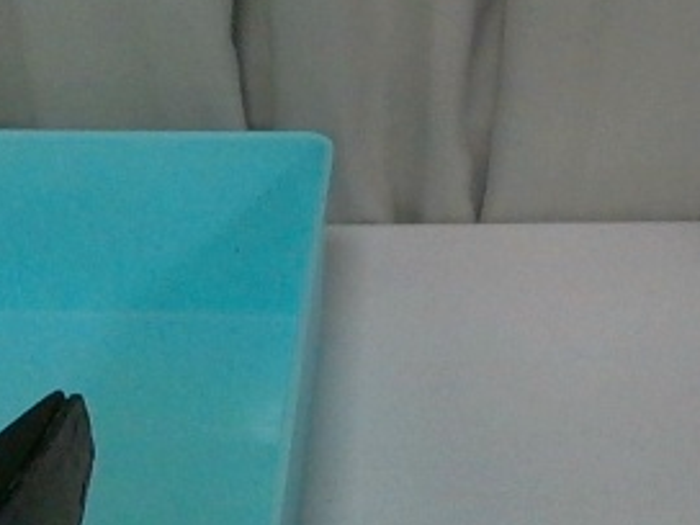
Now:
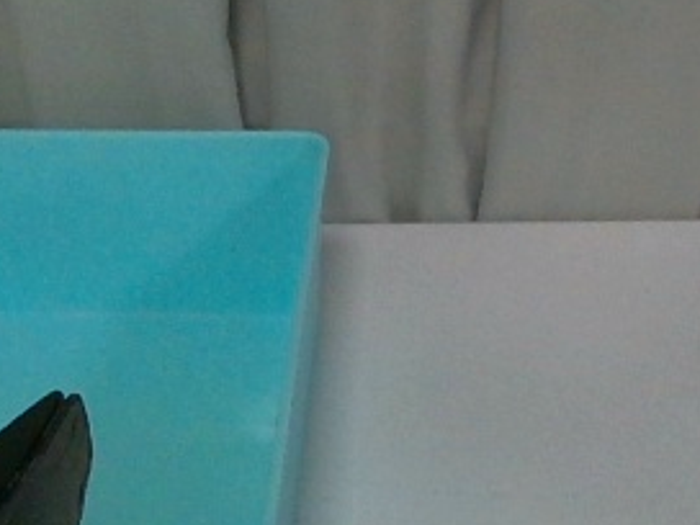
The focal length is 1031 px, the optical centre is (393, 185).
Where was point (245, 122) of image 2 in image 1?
[249, 122]
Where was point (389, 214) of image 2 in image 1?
[393, 215]
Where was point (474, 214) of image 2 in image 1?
[478, 215]
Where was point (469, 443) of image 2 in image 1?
[473, 445]
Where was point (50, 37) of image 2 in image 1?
[54, 37]
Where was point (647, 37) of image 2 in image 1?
[651, 39]
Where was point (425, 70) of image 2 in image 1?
[429, 71]
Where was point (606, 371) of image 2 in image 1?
[609, 373]
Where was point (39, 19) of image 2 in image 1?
[43, 19]
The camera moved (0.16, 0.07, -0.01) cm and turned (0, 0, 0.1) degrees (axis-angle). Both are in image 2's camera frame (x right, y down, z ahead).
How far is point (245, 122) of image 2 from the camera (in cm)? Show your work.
Same point in image 1: (249, 122)
Lens distortion: small
Corrected for the turn = (249, 122) rotated by (0, 0, -0.1) degrees = (249, 122)
Shift in x = 249 - 245 = 4 px, too small to triangulate
Depth ≈ 55.1 cm
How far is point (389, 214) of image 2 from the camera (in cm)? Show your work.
Same point in image 1: (393, 215)
Lens distortion: small
Corrected for the turn = (393, 215) rotated by (0, 0, -0.1) degrees = (393, 215)
Shift in x = 393 - 389 = 4 px, too small to triangulate
Depth ≈ 59.3 cm
